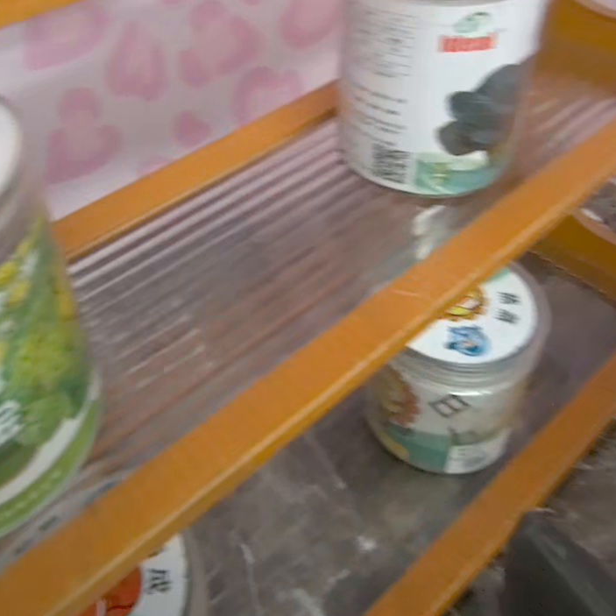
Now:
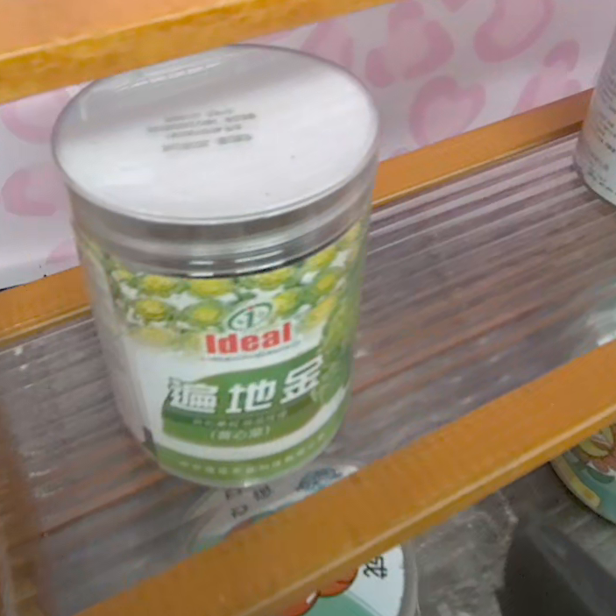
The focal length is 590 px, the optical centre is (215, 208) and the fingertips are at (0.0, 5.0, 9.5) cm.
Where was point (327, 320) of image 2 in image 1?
[2, 365]
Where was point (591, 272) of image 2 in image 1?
[342, 247]
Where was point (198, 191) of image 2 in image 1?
out of view
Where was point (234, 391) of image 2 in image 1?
out of view
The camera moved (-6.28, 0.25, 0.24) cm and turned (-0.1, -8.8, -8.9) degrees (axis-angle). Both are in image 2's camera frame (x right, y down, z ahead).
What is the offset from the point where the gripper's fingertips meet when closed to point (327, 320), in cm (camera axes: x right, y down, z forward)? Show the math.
Match in image 1: (2, 365)
Lens distortion: small
Without the rotation = (2, 365) rotated by (0.1, 8.8, 8.9) degrees = (79, 331)
Shift in x = 79 - 327 = -248 px
Pixels from centre = 79 - 215 = -136 px
Depth = (focal length · move right - pixels from centre · move ahead) / shift = (590 · (-6.28) - (-136) · 0.24) / (-248) = (-3705.2 - (-32.64)) / (-248) = -3672.56 / (-248) = 14.8 cm
Right of the camera ≈ 2.8 cm
Down from the camera ≈ 2.6 cm
Offset = (right, down, depth) - fingertips = (2.8, 2.6, 14.8) - (0.0, 5.0, 9.5) = (2.8, -2.4, 5.3) cm
Between the fingers? no
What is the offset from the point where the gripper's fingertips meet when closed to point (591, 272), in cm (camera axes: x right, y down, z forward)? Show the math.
Match in image 1: (342, 247)
Lens distortion: small
Without the rotation = (342, 247) rotated by (0.1, 8.8, 8.9) degrees = (432, 275)
Shift in x = 432 - 591 = -159 px
Pixels from centre = 432 - 215 = 217 px
Depth = (focal length · move right - pixels from centre · move ahead) / shift = (590 · (-6.28) - 217 · 0.24) / (-159) = (-3705.2 - 52.08) / (-159) = -3757.28 / (-159) = 23.6 cm
Right of the camera ≈ 15.1 cm
Down from the camera ≈ 2.4 cm
Offset = (right, down, depth) - fingertips = (15.1, 2.4, 23.6) - (0.0, 5.0, 9.5) = (15.1, -2.6, 14.1) cm
Between the fingers? no
